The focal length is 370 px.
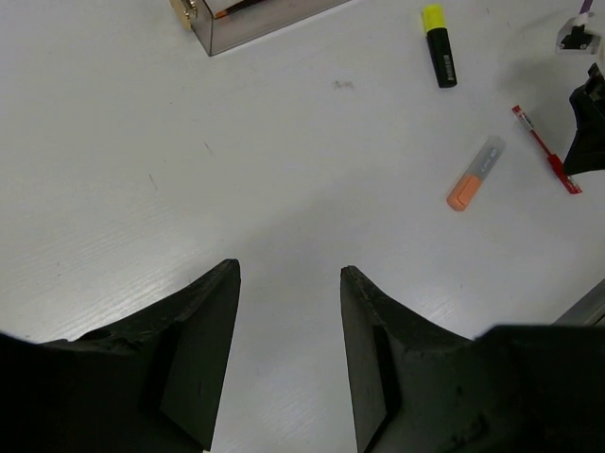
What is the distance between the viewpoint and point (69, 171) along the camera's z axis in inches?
13.47

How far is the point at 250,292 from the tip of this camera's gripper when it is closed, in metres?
0.231

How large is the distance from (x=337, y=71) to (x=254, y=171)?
6.35 inches

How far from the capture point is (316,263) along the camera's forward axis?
394mm

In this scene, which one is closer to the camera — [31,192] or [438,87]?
[31,192]

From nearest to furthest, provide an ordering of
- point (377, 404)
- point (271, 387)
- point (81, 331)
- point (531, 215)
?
point (377, 404) → point (81, 331) → point (271, 387) → point (531, 215)

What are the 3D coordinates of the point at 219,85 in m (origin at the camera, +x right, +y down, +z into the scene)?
(-0.088, -0.154, 0.393)

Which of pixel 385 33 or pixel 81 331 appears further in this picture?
pixel 385 33

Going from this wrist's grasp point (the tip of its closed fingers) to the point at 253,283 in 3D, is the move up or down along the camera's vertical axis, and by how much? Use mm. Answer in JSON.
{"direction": "down", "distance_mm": 37}

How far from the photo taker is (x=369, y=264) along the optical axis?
410 mm

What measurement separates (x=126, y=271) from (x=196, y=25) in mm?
255

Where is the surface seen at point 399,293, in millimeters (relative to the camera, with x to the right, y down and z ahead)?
(108, 71, 415)

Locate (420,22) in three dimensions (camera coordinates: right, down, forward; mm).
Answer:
(153, -270, 478)

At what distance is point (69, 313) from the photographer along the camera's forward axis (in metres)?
0.326

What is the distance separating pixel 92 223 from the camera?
34.1 centimetres

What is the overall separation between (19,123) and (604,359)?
1.416 feet

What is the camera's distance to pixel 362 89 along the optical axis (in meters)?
0.440

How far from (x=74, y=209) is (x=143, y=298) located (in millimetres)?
104

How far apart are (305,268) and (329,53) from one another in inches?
10.00

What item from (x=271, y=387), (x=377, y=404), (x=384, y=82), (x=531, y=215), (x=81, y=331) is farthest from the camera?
(x=531, y=215)

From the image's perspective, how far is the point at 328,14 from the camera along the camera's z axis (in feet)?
1.450

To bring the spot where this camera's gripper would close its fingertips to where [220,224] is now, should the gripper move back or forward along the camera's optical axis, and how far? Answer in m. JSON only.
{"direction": "forward", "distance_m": 0.224}

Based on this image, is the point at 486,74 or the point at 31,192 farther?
the point at 486,74

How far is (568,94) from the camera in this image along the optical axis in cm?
53.2

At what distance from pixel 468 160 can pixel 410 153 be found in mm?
83

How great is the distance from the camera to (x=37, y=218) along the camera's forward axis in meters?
0.330

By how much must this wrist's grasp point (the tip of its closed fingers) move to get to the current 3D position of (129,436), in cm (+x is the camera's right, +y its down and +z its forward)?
(-2.5, 2.1, -8.3)
